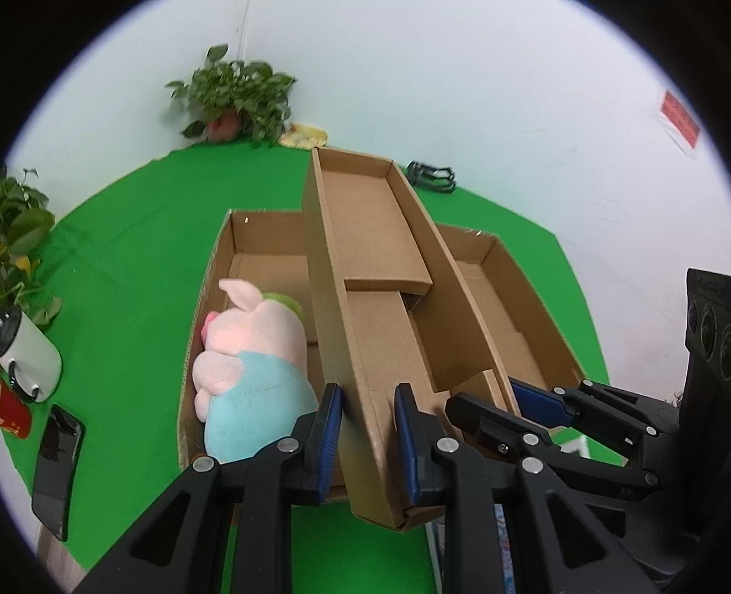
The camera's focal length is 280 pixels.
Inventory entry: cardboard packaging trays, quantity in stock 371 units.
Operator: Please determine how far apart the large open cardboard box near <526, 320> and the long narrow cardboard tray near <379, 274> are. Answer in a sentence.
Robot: My estimate is 33.2 centimeters.
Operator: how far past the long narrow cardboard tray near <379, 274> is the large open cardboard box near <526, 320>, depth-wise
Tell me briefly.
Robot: Just about 21.7 centimeters.
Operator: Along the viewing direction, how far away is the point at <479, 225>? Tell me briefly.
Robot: 70.2 centimeters from the camera.
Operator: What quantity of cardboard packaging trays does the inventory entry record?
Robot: The inventory entry records 371 units of cardboard packaging trays.
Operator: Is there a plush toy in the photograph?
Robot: Yes, there is.
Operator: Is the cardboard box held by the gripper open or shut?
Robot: The cardboard box held by the gripper is open.
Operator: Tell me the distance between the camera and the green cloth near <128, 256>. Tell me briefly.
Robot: Around 36.8 centimeters.
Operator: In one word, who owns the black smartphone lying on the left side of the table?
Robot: Unknown
